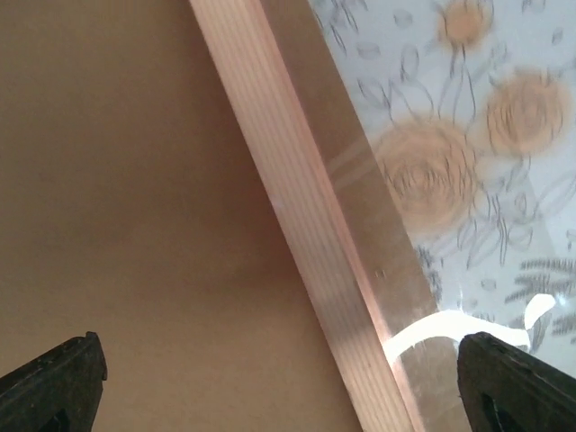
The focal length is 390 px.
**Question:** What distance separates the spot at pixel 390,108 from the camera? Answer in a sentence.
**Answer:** The z-distance from the camera to the spot at pixel 390,108 is 5.4 inches.

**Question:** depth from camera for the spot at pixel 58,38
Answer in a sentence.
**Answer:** The z-distance from the camera to the spot at pixel 58,38 is 5.0 inches.

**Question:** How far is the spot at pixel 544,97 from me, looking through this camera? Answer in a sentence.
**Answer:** Along the camera's viewing axis, the spot at pixel 544,97 is 5.4 inches out.

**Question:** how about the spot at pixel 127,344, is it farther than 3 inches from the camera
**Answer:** yes

